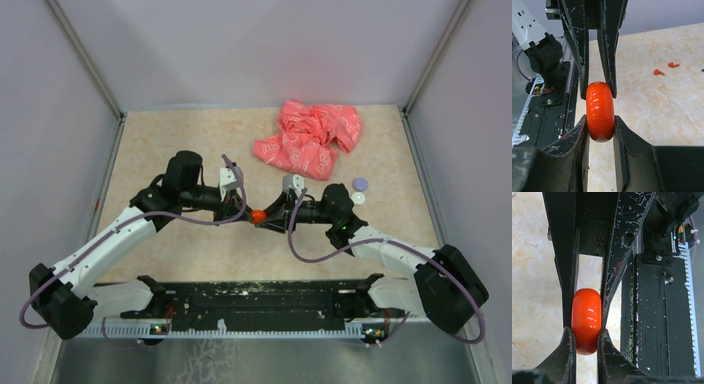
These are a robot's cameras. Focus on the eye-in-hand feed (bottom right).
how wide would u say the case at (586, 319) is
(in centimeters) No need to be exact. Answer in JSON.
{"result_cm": 2}
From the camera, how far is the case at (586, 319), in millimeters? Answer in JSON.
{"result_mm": 133}
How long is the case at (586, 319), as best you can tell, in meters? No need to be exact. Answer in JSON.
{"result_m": 0.05}
